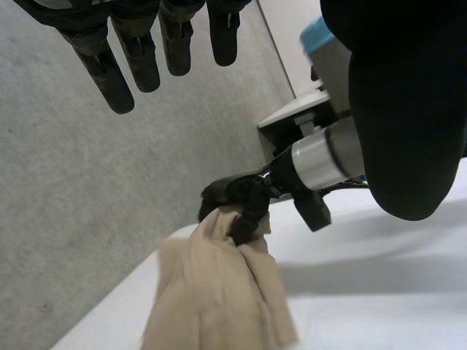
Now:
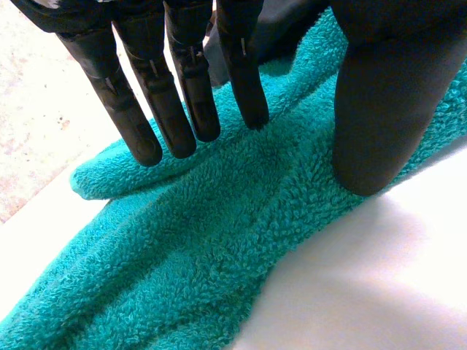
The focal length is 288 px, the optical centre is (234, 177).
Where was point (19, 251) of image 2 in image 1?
out of view
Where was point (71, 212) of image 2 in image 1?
out of view
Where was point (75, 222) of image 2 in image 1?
out of view
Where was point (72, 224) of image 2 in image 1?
out of view
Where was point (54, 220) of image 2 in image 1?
out of view
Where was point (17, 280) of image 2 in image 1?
out of view
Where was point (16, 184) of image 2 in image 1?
out of view
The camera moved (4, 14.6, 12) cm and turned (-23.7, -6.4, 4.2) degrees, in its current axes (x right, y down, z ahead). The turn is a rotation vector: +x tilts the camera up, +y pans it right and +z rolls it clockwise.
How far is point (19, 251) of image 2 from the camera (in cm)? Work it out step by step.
Same point in image 1: out of view, so can't triangulate
Estimated depth ≈ 31.3 cm
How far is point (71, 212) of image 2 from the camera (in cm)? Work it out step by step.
Same point in image 1: out of view, so can't triangulate
Estimated depth ≈ 31.4 cm
